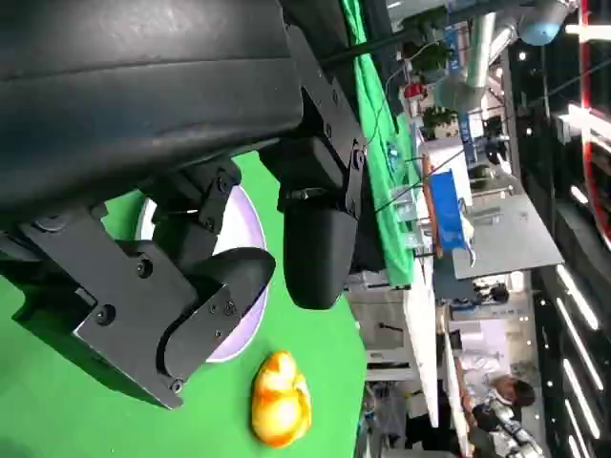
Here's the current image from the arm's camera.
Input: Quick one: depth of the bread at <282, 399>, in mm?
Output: 419 mm
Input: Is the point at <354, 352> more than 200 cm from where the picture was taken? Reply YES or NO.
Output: NO
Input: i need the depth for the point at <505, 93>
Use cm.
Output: 435.9 cm
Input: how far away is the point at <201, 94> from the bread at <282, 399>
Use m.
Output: 0.411 m
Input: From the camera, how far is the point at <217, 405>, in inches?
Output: 14.5 in
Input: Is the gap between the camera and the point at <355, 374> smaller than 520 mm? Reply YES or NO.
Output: NO
